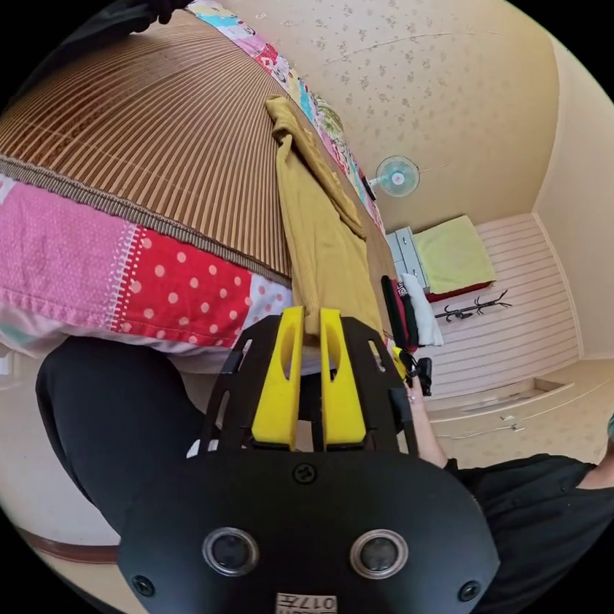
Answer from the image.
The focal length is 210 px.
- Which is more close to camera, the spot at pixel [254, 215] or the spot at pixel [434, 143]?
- The spot at pixel [254, 215]
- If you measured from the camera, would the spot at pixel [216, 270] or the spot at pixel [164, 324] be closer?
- The spot at pixel [164, 324]
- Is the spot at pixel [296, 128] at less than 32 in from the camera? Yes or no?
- Yes
